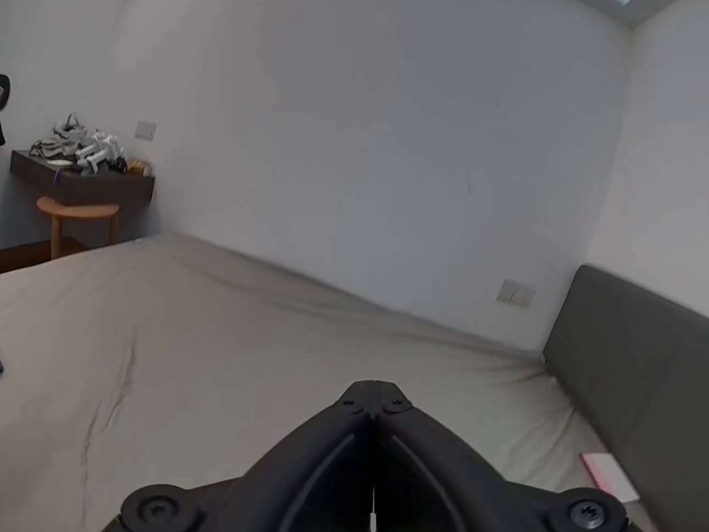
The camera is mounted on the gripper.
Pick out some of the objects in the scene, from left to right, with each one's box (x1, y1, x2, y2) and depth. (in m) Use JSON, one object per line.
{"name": "white wall socket", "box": [135, 121, 156, 141], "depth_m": 1.416}
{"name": "white wall socket", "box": [497, 279, 536, 308], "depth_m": 1.372}

